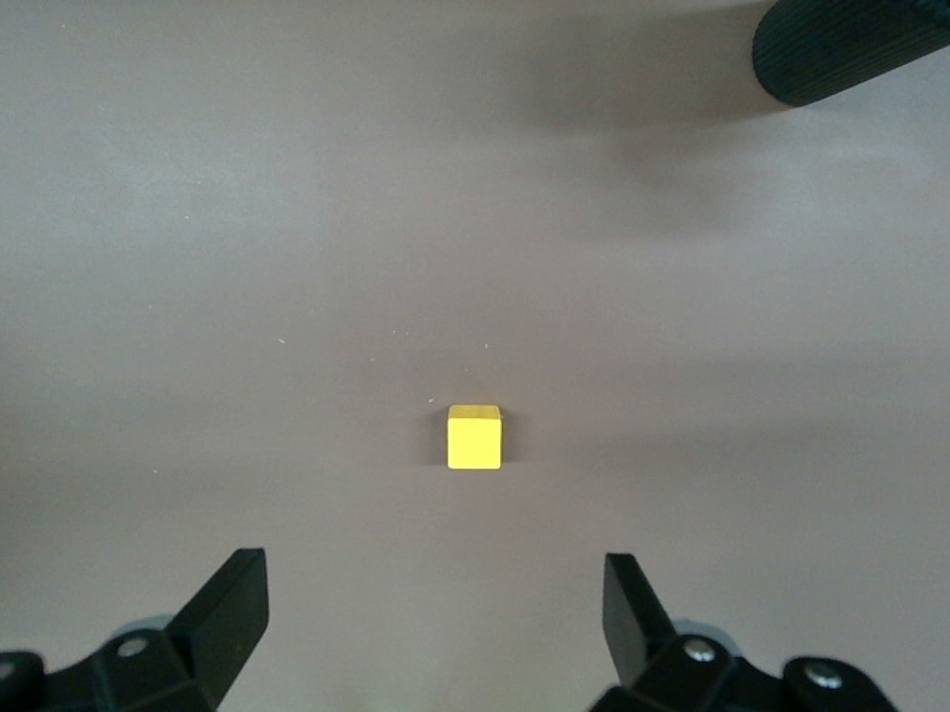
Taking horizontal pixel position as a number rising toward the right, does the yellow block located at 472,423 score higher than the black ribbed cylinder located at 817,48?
no

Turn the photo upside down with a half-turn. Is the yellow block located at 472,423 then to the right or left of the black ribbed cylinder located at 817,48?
right

